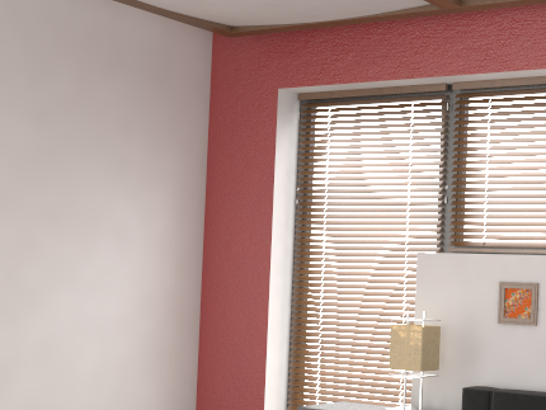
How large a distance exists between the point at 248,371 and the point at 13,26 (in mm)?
2229

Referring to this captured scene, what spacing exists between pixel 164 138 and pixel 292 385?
1551 mm

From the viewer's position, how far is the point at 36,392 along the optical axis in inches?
221

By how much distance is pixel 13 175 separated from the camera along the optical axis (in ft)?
18.1

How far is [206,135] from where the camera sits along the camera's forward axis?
662 cm

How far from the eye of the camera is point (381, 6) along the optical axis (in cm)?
545

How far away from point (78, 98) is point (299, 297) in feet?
5.35

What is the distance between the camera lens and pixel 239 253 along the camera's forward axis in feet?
21.1

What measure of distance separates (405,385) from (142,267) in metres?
1.68

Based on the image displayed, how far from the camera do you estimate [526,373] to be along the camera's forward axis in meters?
5.17

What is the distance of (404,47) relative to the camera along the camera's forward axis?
586cm

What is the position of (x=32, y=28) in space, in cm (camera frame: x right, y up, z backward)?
(-116, 85, -563)

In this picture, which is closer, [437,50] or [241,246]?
[437,50]

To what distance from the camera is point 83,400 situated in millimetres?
5855

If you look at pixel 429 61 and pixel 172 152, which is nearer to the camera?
pixel 429 61

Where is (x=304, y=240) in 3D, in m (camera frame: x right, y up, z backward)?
(0.18, -0.20, -6.38)

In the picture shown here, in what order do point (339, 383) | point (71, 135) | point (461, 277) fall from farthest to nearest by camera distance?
point (339, 383) > point (71, 135) > point (461, 277)

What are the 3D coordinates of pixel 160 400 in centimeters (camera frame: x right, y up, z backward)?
(-62, -109, -630)

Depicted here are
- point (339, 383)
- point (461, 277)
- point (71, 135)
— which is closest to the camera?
point (461, 277)

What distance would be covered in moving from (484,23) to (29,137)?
230cm

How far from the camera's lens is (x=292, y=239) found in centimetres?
644

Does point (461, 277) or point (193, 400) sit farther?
point (193, 400)

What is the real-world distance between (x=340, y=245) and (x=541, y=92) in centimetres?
142
